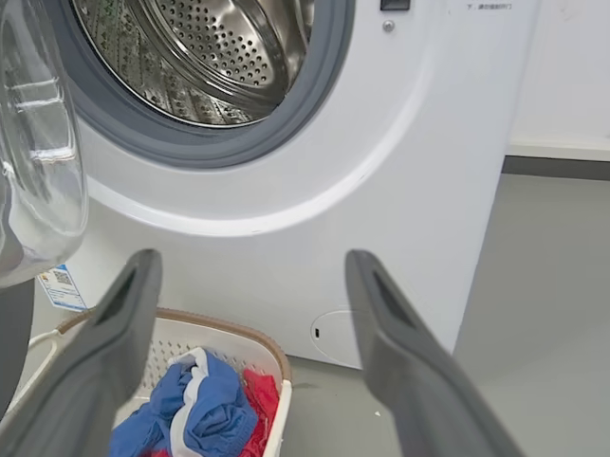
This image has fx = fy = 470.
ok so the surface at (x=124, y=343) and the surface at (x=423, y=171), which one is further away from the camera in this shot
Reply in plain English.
As for the surface at (x=124, y=343) and the surface at (x=423, y=171), the farther away is the surface at (x=423, y=171).
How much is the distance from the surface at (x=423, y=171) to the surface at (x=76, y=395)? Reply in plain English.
Going straight from the surface at (x=423, y=171) to the surface at (x=76, y=395) covers 39.6 cm.
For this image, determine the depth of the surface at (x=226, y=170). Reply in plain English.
The photo places the surface at (x=226, y=170) at a depth of 50.3 cm.
